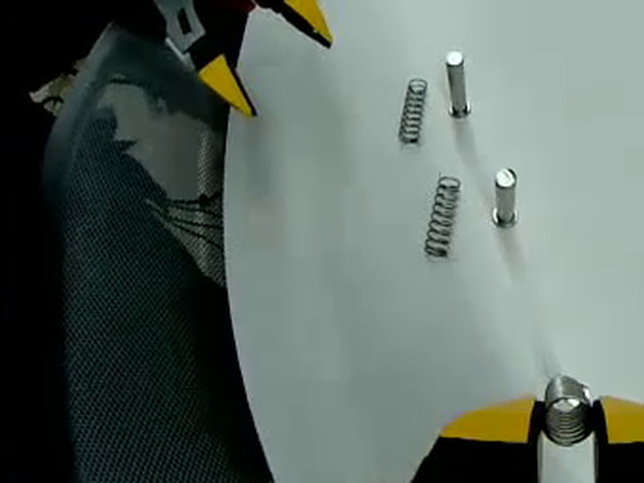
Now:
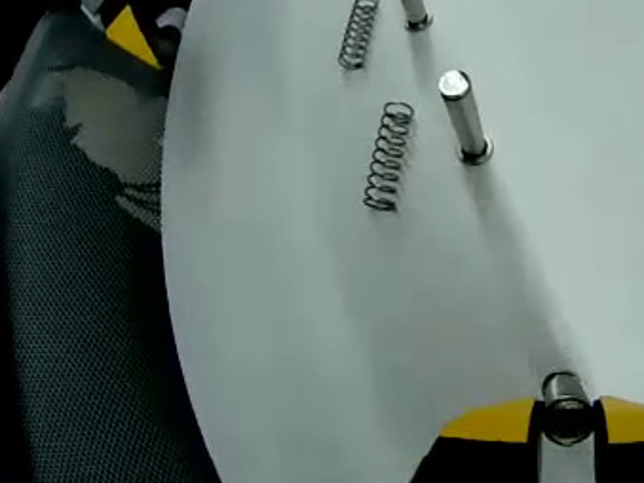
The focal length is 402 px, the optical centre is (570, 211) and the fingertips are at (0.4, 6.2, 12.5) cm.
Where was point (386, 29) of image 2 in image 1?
[433, 111]
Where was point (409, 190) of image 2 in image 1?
[455, 242]
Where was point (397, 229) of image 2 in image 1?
[448, 271]
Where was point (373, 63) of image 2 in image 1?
[424, 139]
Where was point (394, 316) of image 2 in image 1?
[443, 335]
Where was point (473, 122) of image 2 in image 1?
[510, 200]
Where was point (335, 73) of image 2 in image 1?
[394, 143]
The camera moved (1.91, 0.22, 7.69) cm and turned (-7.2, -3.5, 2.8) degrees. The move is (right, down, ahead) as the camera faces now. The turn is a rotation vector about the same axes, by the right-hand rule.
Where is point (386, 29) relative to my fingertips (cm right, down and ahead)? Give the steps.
Same point in image 1: (433, 111)
Lens distortion: too large to triangulate
Depth ≈ 20.4 cm
Right of the camera ≈ -10.9 cm
Down from the camera ≈ -10.8 cm
From the fingertips = (right, down, depth) − fingertips = (-10.9, -10.8, 20.4) − (0.4, 6.2, 12.5) = (-11.3, -17.0, 7.9) cm
Between the fingers? no
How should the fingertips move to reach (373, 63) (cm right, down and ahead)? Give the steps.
Same point in image 1: (424, 139)
Lens distortion: too large to triangulate
Depth ≈ 19.7 cm
Right of the camera ≈ -11.1 cm
Down from the camera ≈ -8.4 cm
From the fingertips = (right, down, depth) − fingertips = (-11.1, -8.4, 19.7) − (0.4, 6.2, 12.5) = (-11.5, -14.6, 7.2) cm
Between the fingers? no
